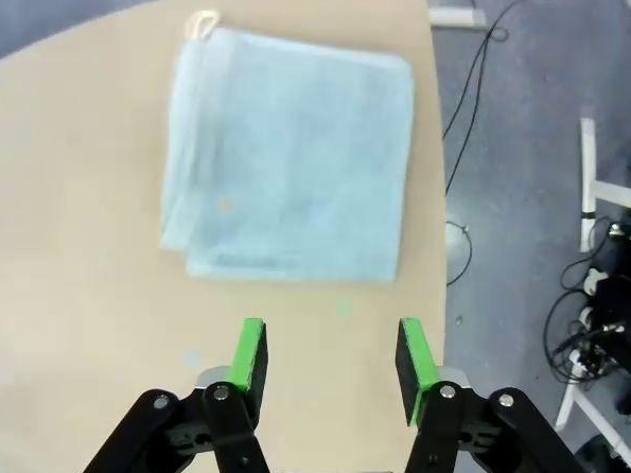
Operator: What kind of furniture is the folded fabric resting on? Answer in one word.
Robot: Table
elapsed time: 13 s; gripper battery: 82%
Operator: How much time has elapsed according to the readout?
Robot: The elapsed time is 13 seconds.
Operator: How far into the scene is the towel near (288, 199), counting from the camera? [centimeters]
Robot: 27.7 cm.
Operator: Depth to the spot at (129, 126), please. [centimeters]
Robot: 28.6 cm.
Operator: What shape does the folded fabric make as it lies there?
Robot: Roughly a square
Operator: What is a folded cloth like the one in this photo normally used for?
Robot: It is normally used for wiping or drying things.
